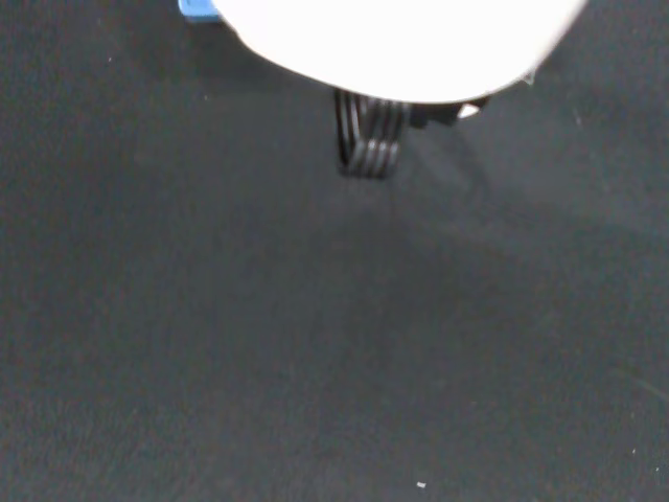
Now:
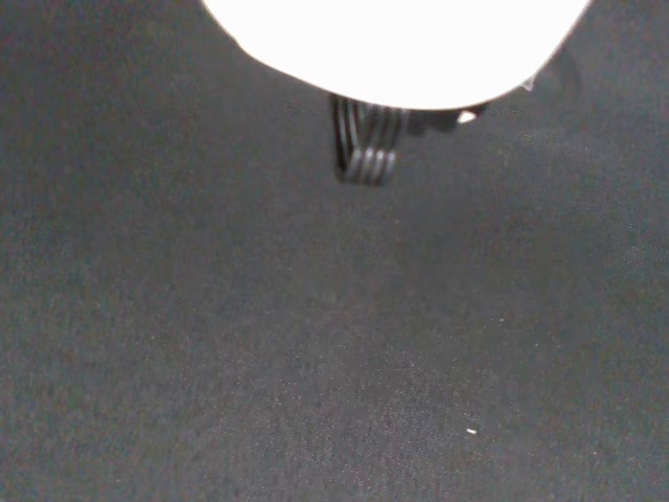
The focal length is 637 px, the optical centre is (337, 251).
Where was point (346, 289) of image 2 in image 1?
[304, 359]
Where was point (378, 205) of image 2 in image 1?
[329, 285]
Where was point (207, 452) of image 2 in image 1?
out of view
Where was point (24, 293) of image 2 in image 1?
[22, 374]
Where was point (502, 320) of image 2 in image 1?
[442, 381]
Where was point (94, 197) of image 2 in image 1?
[85, 288]
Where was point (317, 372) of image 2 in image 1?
[280, 436]
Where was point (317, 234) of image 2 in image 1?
[277, 312]
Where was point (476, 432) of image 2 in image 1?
[425, 485]
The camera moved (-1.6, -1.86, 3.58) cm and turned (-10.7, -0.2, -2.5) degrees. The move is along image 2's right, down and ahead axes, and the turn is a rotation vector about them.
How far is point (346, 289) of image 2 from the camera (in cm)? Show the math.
In image 1: (304, 359)
Lens distortion: small
Corrected for the turn = (304, 359) rotated by (10.7, 0.2, 2.5) degrees = (305, 238)
Shift in y = 238 − 289 = -51 px
Pixels from centre = 238 − 251 = -13 px
Depth = (focal length × move down − pixels from centre × move ahead) / shift = (637 × (-1.86) − (-13) × 3.58) / (-51) = (-1184.82 − (-46.54)) / (-51) = -1138.28 / (-51) = 22.3 cm
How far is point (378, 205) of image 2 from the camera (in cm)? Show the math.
In image 1: (329, 285)
Lens distortion: small
Corrected for the turn = (329, 285) rotated by (10.7, 0.2, 2.5) degrees = (332, 165)
Shift in x = 332 − 378 = -46 px
Pixels from centre = 332 − 337 = -5 px
Depth = (focal length × move right − pixels from centre × move ahead) / shift = (637 × (-1.6) − (-5) × 3.58) / (-46) = (-1019.2 − (-17.9)) / (-46) = -1001.3 / (-46) = 21.8 cm
